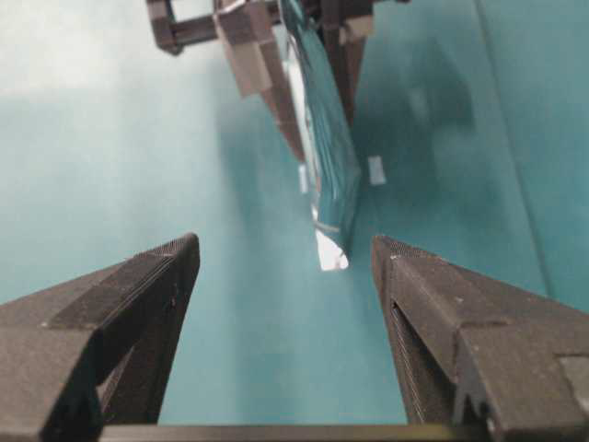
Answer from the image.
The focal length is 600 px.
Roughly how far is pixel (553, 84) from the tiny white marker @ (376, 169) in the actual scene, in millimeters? They're about 129 millimeters apart.
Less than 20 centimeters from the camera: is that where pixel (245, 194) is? No.
